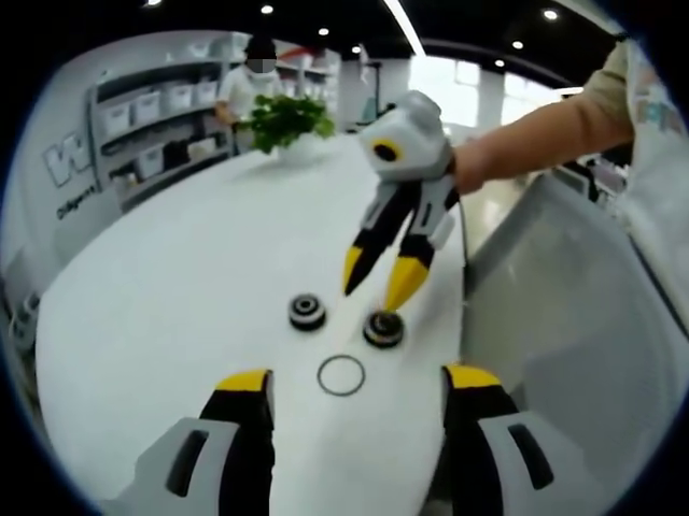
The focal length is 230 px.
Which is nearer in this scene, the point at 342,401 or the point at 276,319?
the point at 342,401

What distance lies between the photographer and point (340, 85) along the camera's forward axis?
3643 mm

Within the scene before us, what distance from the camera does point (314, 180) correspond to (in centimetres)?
63.6

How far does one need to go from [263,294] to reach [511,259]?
337 mm

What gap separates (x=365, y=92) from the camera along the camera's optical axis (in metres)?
3.64

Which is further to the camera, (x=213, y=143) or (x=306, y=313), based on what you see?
(x=213, y=143)

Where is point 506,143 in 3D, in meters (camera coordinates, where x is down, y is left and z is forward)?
(-0.153, -0.195, 0.212)

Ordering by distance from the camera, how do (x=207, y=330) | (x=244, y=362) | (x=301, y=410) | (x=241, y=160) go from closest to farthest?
(x=301, y=410), (x=244, y=362), (x=207, y=330), (x=241, y=160)

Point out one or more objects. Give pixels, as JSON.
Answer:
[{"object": "rubber ring", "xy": [341, 375]}]

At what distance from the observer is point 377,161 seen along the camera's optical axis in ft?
0.66

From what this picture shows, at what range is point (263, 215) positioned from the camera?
1.508 feet

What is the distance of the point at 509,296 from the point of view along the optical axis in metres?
0.24

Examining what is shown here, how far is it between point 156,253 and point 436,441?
57.0 centimetres

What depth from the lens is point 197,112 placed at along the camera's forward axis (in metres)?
1.56

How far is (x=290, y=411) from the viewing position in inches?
6.60

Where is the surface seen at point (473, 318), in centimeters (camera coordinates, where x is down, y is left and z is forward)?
(7.8, -17.0, 28.7)

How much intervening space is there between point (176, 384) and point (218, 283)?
16.4cm

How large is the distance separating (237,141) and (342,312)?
55.14 inches
